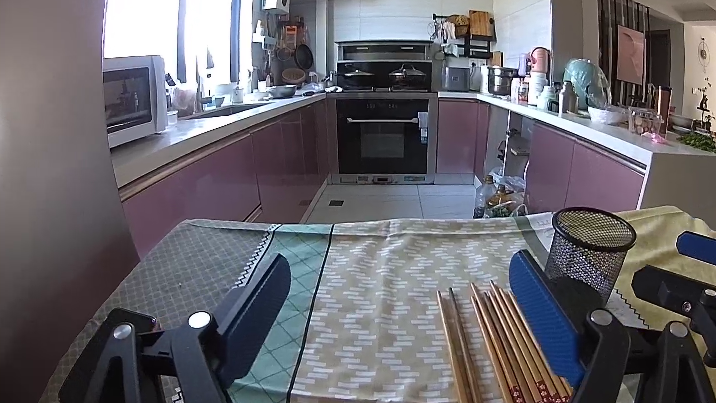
Camera depth of the microwave at (145, 108) relative to the oven at (384, 133): closer.
Measured against the oven at (384, 133), the microwave at (145, 108) falls to the left in the image.
